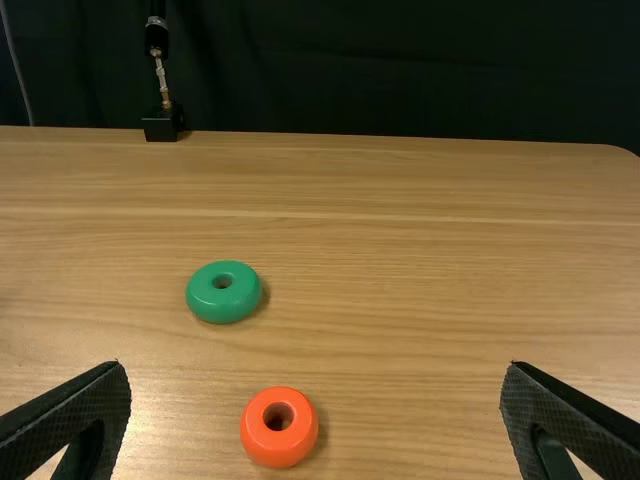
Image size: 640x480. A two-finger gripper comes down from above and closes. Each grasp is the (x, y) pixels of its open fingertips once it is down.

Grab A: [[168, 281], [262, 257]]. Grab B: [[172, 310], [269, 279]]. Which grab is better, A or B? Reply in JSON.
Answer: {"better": "B", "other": "slips"}

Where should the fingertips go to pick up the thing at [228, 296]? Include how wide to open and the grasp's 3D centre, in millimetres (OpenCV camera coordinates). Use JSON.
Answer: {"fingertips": [[173, 307], [274, 288]], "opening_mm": 79, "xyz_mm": [-70, 45, 309]}

